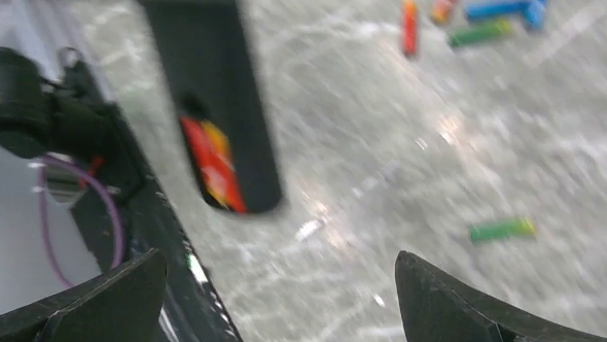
(1) Must the end effector translate rightward to align with the green battery at (488, 31)?
Solution: Yep
(2) i need the depth for the green battery at (488, 31)
Round it.
Solution: 31 cm
